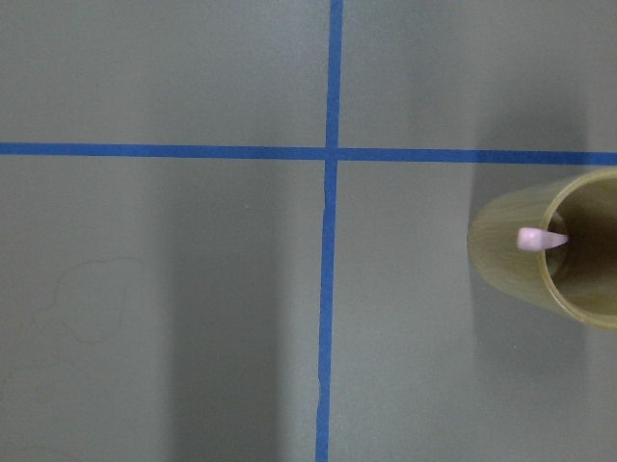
I want to know how far the spot at (x=141, y=404) is from the camera. [centimeters]
36.8 centimeters or so.

I want to know how far the spot at (x=147, y=99) is from the camera. [centimeters]
36.4 centimeters or so.

I want to know how far the spot at (x=170, y=393) is from the camera. [centimeters]
36.6 centimeters or so.

I want to know how far the spot at (x=147, y=369) is from the camera. [centimeters]
36.7 centimeters or so.

I want to know how far the spot at (x=425, y=247) is from the camera. [centimeters]
35.2 centimeters or so.

